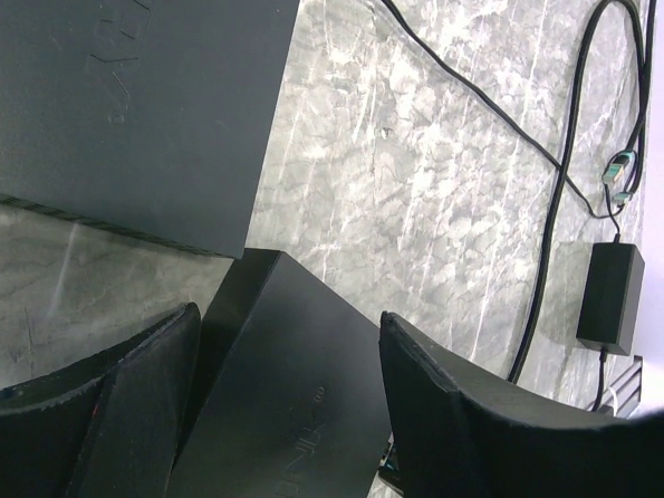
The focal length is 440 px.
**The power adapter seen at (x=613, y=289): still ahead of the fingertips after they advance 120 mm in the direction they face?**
yes

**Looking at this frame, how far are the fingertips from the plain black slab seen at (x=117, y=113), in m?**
My estimate: 0.081 m.

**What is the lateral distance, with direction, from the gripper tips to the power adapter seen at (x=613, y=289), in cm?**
Around 31.0 cm right.

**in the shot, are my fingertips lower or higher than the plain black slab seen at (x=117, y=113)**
The fingertips are lower in the shot.

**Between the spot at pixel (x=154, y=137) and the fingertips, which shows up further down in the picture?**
The fingertips are further down in the picture.

